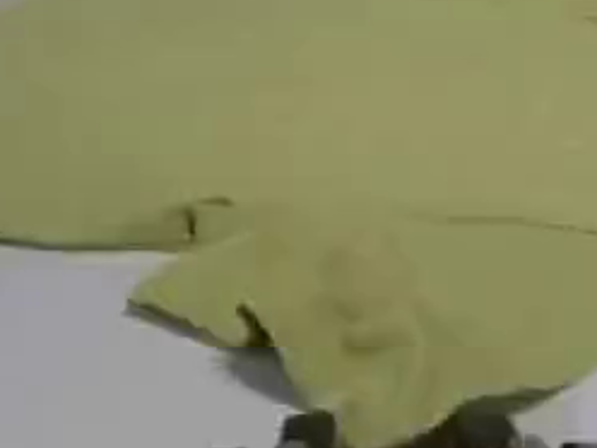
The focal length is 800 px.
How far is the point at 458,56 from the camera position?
49.8 cm

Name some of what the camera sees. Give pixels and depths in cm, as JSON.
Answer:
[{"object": "shirt", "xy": [326, 145], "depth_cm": 39.6}]

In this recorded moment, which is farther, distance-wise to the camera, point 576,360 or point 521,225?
point 521,225

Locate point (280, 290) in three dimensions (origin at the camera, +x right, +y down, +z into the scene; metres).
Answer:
(-0.006, 0.024, 0.283)

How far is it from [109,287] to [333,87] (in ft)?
0.69

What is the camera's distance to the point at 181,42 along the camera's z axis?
54.7 cm

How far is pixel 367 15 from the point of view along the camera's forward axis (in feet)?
1.89

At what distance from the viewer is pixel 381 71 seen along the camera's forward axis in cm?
48.4

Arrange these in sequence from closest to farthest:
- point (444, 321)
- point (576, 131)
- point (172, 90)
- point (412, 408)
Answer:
point (412, 408), point (444, 321), point (576, 131), point (172, 90)

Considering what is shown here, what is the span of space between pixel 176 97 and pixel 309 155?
10.9cm

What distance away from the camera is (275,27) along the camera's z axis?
56.5cm

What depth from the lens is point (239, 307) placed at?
27.4 cm

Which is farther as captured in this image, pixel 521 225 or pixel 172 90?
pixel 172 90

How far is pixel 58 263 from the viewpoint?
0.32m

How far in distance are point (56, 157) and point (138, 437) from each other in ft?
0.66

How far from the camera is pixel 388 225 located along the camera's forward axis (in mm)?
322

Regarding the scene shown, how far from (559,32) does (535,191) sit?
0.23 m

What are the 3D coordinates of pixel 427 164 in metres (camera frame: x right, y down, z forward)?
(0.061, -0.027, 0.372)
